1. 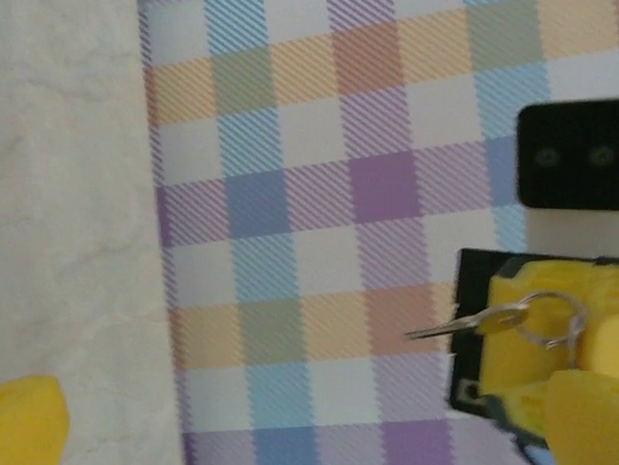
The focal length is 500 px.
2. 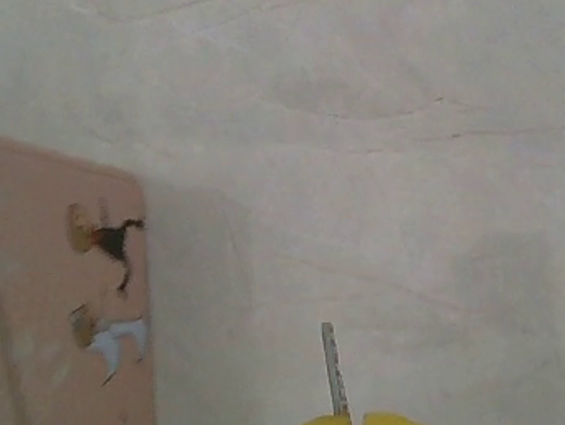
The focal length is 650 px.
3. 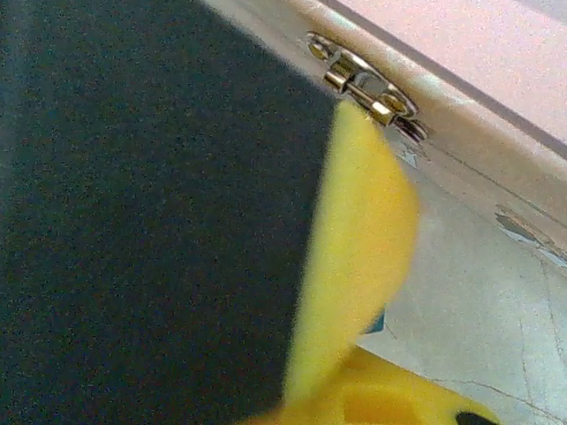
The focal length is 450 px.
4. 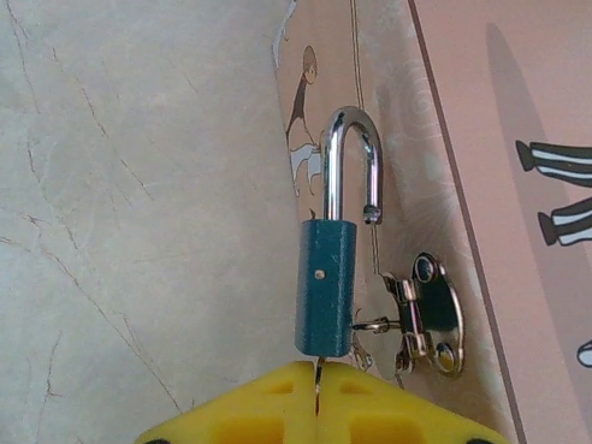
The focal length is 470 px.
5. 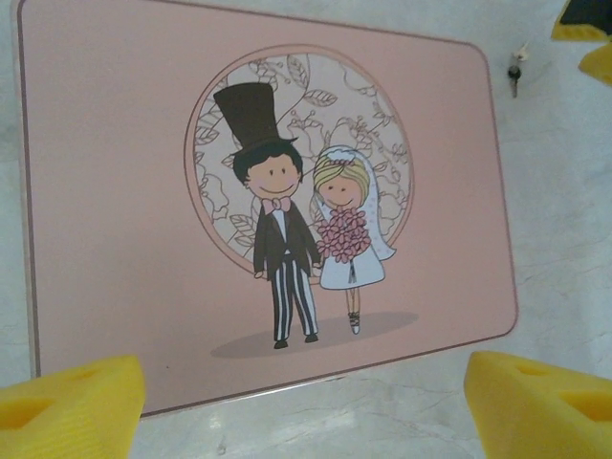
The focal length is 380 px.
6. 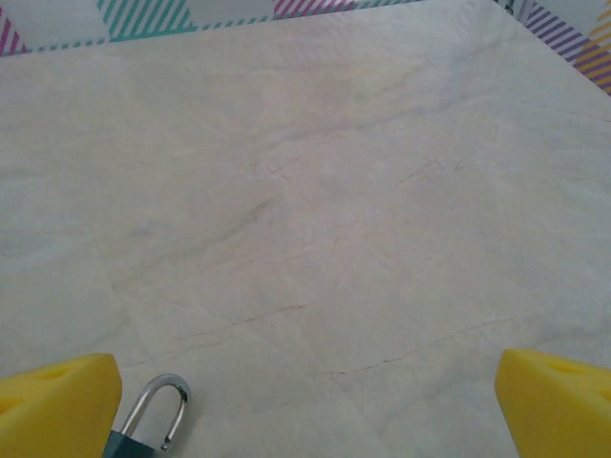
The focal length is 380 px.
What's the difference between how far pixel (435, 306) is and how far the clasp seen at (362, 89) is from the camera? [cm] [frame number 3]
4.3

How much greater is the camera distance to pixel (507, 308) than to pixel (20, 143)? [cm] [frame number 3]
9.5

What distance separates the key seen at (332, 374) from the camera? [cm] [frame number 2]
18.0

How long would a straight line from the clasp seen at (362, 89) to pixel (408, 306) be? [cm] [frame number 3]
7.4

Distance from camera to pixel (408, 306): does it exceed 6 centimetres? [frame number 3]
Yep

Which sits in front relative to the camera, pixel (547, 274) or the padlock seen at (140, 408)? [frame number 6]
padlock seen at (140, 408)

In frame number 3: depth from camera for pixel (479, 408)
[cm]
6.5

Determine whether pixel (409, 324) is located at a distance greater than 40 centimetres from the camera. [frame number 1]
Yep

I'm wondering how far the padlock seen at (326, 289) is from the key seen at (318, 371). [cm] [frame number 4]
1.5

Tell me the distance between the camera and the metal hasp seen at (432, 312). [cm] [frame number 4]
8.7

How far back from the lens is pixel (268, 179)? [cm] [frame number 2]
19.4

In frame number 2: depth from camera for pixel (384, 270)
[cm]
18.1

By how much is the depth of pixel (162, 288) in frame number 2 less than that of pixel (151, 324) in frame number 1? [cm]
40.2

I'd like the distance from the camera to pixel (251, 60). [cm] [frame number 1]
68.7

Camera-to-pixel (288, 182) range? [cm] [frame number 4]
16.9

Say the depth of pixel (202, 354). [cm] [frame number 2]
19.5

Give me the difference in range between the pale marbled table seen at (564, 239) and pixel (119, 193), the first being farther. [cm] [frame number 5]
21.1

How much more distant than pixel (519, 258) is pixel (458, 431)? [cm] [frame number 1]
46.9

